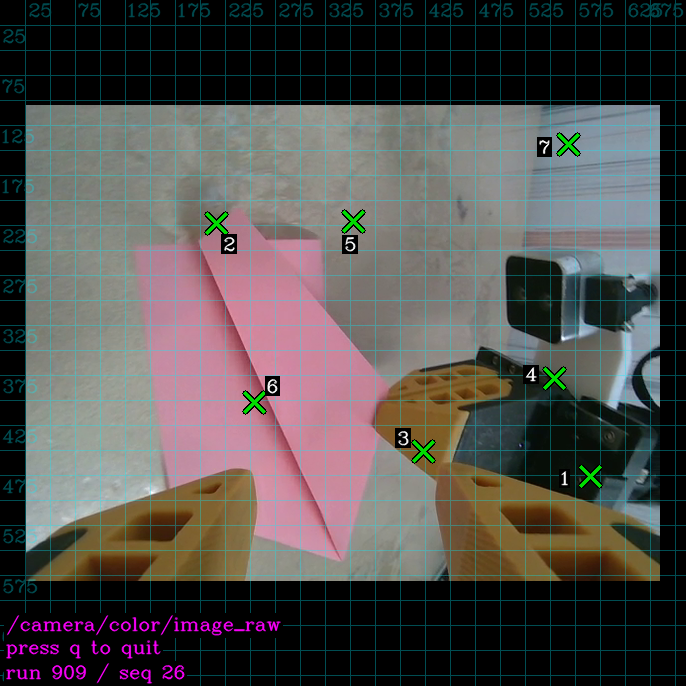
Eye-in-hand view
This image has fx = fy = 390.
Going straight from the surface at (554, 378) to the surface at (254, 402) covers 15.7 centimeters.
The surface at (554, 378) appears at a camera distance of 20.5 centimeters.
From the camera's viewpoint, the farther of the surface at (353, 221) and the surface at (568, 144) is the surface at (568, 144).
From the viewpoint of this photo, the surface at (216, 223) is 14.8 centimeters away.
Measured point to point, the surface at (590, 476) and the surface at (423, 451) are 7.1 centimeters apart.
